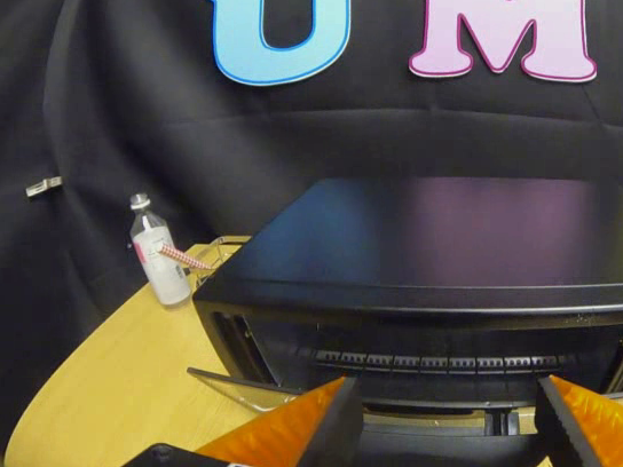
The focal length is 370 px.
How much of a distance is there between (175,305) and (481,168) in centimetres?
58.4

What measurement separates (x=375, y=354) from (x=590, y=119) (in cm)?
62.2

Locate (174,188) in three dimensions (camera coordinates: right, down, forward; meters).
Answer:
(-0.299, -0.105, 0.758)

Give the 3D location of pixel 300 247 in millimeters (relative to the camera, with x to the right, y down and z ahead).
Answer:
(-7, 10, 243)

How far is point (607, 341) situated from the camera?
17.6 centimetres

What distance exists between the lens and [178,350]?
45.1 centimetres

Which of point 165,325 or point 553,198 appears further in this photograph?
point 165,325

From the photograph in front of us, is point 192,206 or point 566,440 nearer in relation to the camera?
point 566,440

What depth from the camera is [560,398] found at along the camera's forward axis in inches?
3.81

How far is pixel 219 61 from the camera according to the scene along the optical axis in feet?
2.140

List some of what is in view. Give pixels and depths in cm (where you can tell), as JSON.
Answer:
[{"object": "clear plastic bottle", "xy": [150, 256]}, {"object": "black toaster oven", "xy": [464, 291], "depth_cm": 16.8}]

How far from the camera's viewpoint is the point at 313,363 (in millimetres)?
335

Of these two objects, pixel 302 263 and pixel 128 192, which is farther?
pixel 128 192

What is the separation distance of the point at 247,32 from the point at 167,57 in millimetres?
181

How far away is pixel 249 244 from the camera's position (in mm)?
261

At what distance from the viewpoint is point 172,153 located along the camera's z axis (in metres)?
0.724

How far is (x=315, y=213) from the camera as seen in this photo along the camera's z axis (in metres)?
0.294

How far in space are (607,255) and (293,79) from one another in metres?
0.623
